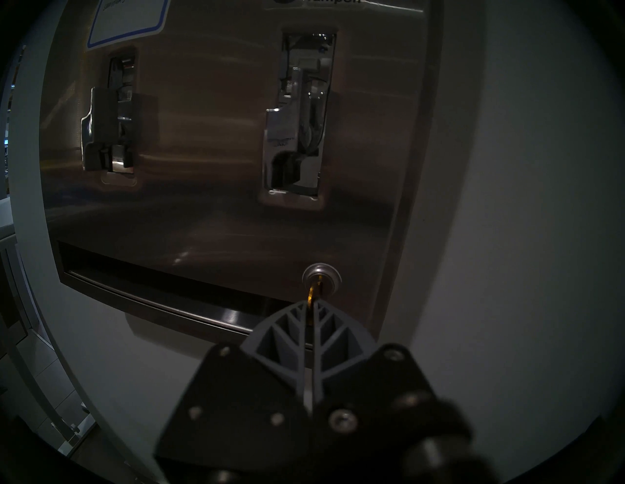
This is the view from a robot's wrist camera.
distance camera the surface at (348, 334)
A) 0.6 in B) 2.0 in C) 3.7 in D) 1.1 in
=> C
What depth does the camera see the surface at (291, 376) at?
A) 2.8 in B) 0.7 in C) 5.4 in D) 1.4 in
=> A
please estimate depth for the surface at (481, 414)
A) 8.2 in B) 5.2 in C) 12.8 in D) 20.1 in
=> A
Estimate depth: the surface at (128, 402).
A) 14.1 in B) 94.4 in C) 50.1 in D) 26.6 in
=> A
